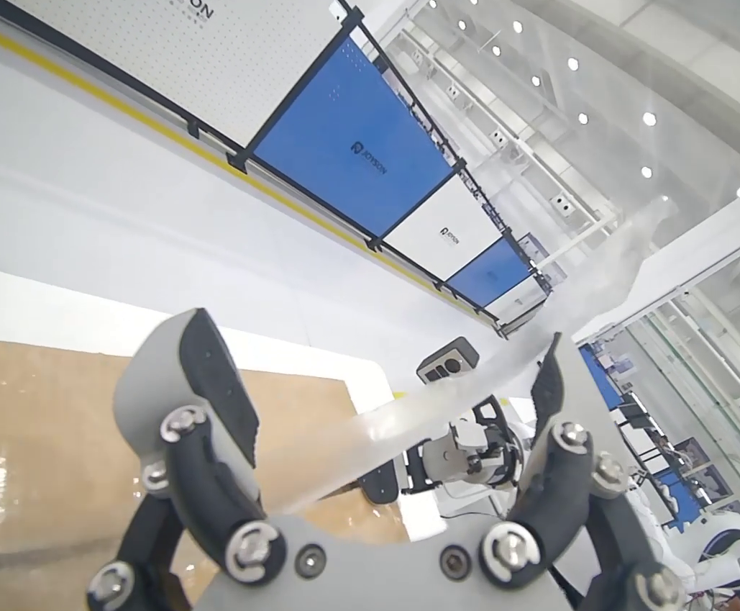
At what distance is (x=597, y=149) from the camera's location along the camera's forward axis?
5.618 metres

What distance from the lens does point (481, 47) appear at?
238.42 inches

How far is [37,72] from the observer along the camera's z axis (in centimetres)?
148.0

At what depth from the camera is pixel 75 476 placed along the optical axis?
166mm

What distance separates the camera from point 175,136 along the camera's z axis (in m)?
2.015

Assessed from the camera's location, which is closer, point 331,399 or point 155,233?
point 331,399

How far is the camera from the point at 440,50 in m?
6.161

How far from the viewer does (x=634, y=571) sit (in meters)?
0.058

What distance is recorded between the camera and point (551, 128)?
5.927 metres

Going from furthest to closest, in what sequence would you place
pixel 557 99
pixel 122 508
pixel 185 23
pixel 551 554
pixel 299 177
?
pixel 557 99
pixel 299 177
pixel 185 23
pixel 122 508
pixel 551 554

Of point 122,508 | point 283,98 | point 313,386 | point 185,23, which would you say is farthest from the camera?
point 283,98

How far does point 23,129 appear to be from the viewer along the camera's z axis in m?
1.282

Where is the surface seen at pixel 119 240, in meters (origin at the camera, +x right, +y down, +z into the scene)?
(-0.965, -0.249, 1.326)

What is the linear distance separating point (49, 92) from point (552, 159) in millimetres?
6592

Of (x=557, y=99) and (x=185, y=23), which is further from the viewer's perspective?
(x=557, y=99)

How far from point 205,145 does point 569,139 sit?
19.979 ft

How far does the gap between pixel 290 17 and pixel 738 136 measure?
531.6 centimetres

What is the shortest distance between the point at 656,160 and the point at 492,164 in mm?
2462

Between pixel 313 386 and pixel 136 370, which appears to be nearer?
pixel 136 370

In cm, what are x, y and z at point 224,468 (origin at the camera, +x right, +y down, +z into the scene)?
(-3.3, 3.7, 7.6)

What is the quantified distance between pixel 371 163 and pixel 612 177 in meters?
5.062

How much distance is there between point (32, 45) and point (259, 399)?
7.657 feet

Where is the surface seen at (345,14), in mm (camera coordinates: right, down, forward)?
(-141, -1627, 1913)
